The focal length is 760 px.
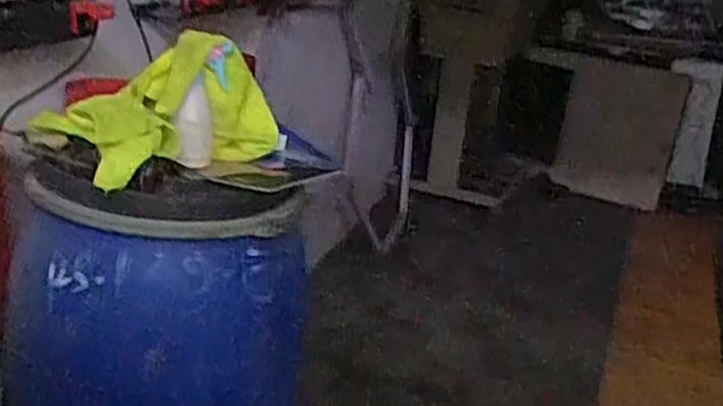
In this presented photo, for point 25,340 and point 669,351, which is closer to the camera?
point 25,340

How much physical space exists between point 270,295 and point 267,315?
0.123ft

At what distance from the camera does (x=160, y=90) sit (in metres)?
1.150

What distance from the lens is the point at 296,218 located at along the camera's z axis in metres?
1.281

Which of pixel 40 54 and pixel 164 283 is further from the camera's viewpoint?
pixel 40 54

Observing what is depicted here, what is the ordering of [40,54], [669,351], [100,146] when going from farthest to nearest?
[669,351]
[40,54]
[100,146]

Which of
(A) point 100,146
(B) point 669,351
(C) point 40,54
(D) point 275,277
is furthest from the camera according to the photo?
(B) point 669,351

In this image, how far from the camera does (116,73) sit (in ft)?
4.764

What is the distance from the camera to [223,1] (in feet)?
6.423

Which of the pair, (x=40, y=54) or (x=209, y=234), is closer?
(x=209, y=234)

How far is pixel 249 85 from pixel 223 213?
205mm

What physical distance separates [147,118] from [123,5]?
384mm

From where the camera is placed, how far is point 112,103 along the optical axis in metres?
1.059

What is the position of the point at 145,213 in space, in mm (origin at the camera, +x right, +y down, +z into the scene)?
(-302, 15, 1065)

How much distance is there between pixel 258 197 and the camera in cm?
114.4

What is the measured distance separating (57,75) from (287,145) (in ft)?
1.485

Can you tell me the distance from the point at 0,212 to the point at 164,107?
1.061 feet

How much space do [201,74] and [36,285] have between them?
0.396 meters

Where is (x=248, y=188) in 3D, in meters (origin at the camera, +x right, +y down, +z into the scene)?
(-0.171, -0.022, 1.143)

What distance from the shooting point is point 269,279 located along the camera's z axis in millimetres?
1182

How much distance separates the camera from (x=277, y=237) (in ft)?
3.708

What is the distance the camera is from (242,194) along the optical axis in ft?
3.742

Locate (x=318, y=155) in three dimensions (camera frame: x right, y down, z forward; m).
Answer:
(-0.074, -0.081, 1.301)
